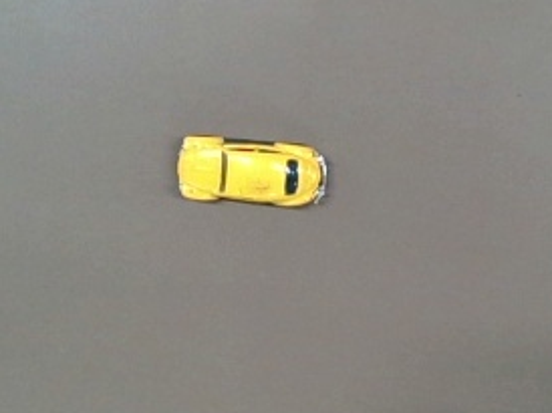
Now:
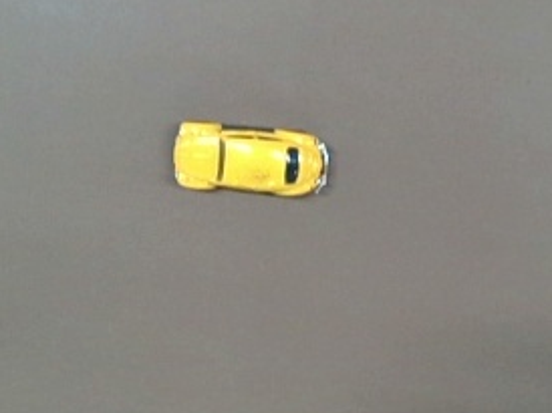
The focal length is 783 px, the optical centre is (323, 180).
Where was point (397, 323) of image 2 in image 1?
[395, 329]
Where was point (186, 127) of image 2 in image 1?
[189, 141]
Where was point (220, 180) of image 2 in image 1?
[222, 191]
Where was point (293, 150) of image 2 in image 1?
[292, 162]
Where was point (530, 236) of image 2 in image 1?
[523, 244]
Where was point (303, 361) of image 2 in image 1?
[303, 367]
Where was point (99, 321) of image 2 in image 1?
[105, 329]
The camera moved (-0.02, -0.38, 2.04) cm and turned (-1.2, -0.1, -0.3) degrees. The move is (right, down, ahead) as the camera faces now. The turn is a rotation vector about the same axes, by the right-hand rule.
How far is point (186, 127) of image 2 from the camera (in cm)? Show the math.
In image 1: (189, 141)
Lens distortion: small
Corrected for the turn = (189, 141) rotated by (1.2, 0.1, 0.3) degrees = (190, 124)
Parallax in x = 190 - 186 = 4 px, too small to triangulate
Depth by eye ≈ 55.0 cm
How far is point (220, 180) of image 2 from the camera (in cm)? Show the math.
In image 1: (222, 191)
Lens distortion: small
Corrected for the turn = (222, 191) rotated by (1.2, 0.1, 0.3) degrees = (223, 174)
Parallax in y = 174 - 180 = -6 px, too small to triangulate
Depth by eye ≈ 54.2 cm
